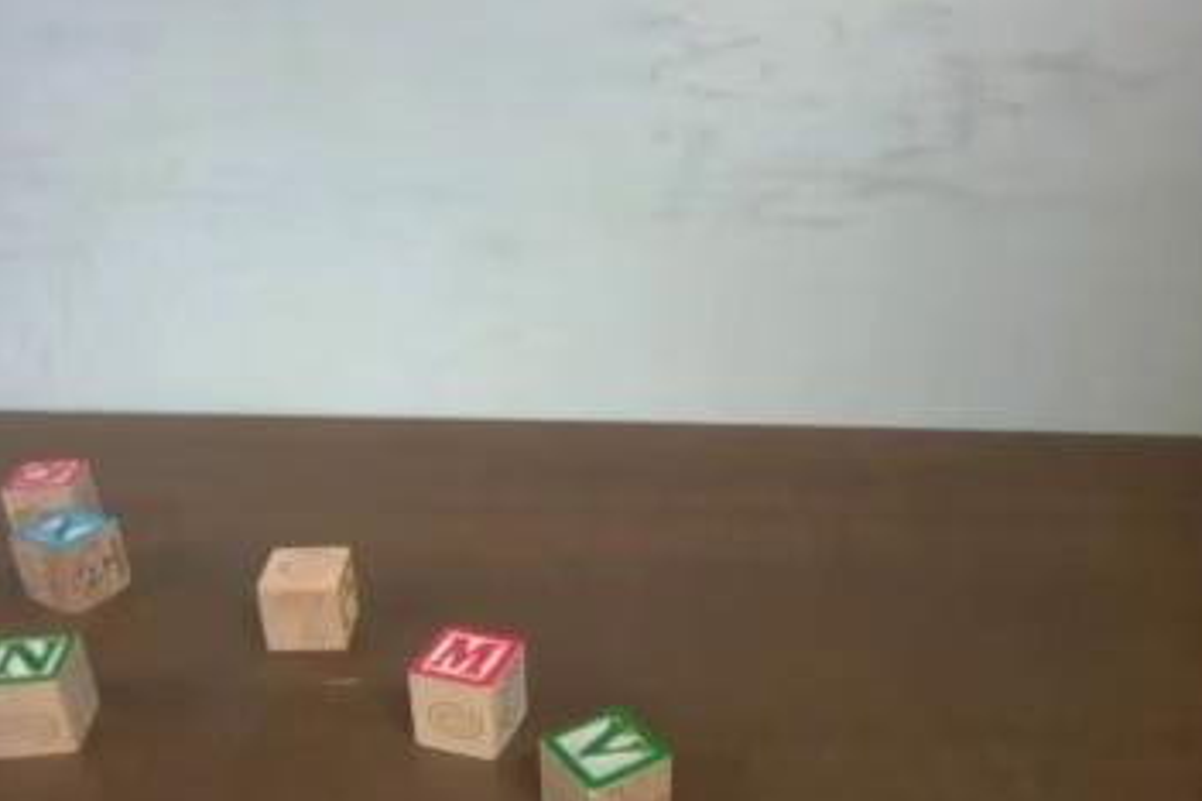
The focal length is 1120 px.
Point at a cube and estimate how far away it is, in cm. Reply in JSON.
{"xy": [29, 686], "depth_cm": 36.7}
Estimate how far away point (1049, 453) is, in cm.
60.1
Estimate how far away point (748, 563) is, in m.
0.494
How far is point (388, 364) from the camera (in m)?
0.620
